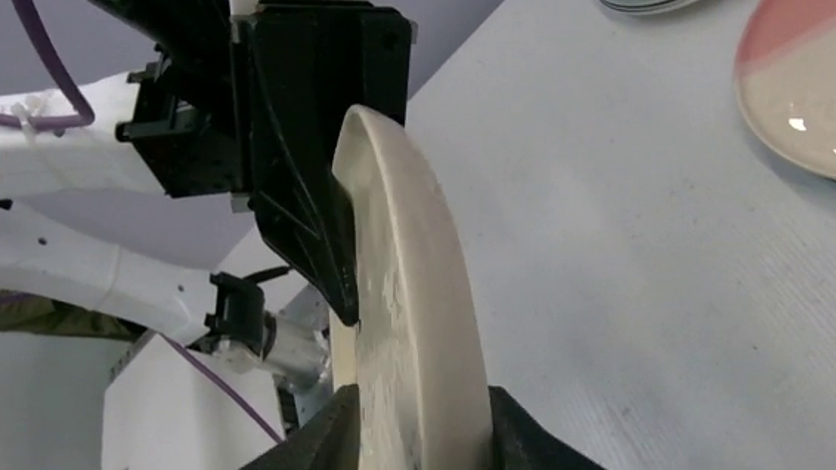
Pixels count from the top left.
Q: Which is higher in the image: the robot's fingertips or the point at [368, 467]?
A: The robot's fingertips
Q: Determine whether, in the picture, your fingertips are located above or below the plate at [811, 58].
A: Below
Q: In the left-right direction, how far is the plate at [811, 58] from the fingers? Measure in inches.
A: Right 10.9 inches
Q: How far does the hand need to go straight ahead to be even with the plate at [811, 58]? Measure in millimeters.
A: 316 millimeters
